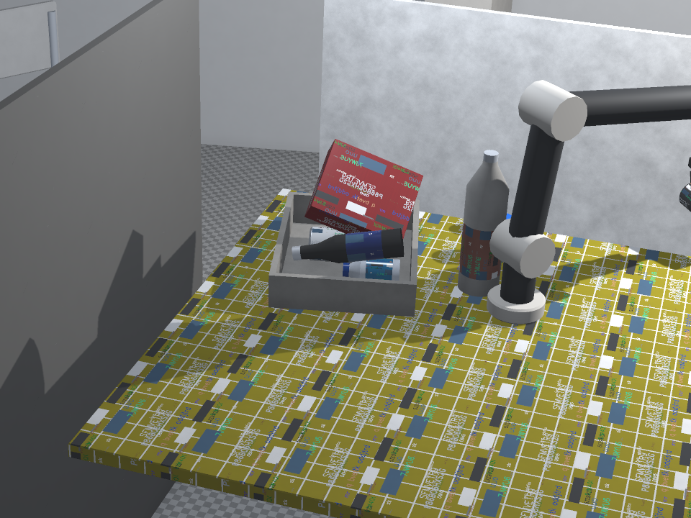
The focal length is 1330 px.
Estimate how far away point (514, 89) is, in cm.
329.7
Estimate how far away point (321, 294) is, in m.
2.705
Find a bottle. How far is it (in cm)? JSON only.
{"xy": [373, 269], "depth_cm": 278.5}
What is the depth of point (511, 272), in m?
2.681
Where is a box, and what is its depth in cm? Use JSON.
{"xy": [362, 192], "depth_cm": 283.6}
